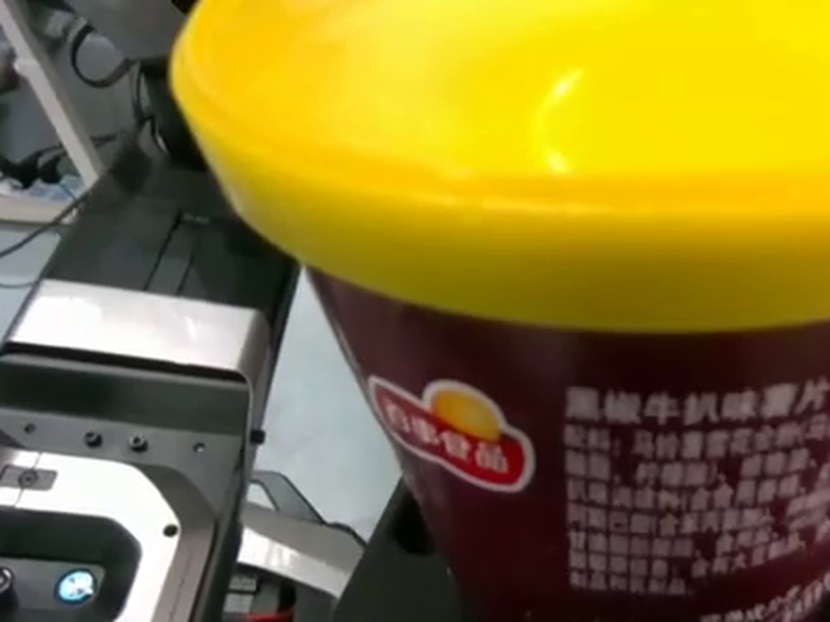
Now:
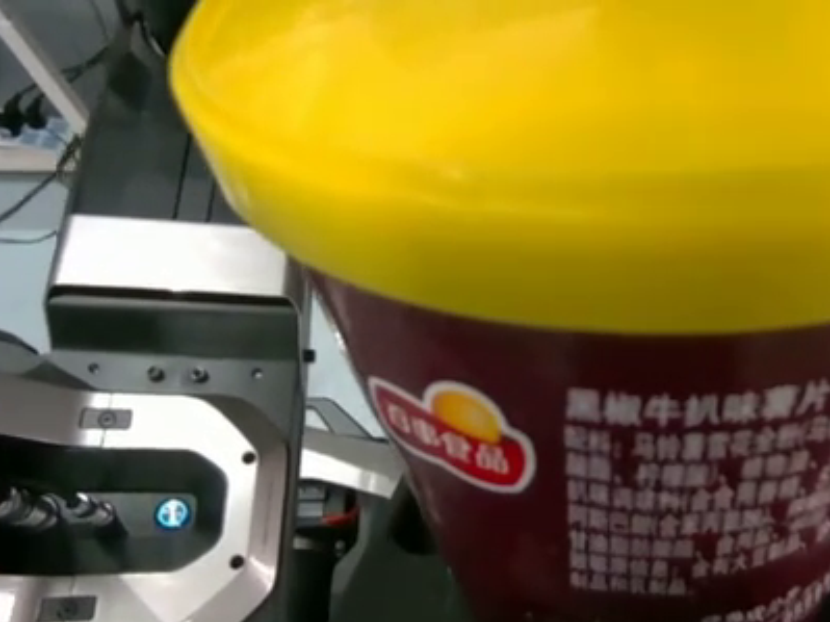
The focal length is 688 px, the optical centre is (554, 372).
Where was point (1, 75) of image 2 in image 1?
[28, 136]
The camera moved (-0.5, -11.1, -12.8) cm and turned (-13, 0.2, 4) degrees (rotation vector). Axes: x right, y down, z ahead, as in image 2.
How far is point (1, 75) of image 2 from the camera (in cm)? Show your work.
In image 1: (28, 136)
Lens distortion: small
Corrected for the turn = (28, 136) rotated by (13, -0.2, -4) degrees = (-55, -14)
Shift in y = -14 − 75 = -89 px
Pixels from centre = -14 − 372 = -386 px
Depth = (focal length × move down − pixels from centre × move ahead) ÷ shift = (688 × (-11.1) − (-386) × (-12.8)) ÷ (-89) = (-7636.8 − 4940.8) ÷ (-89) = -12577.6 ÷ (-89) = 141.3 cm
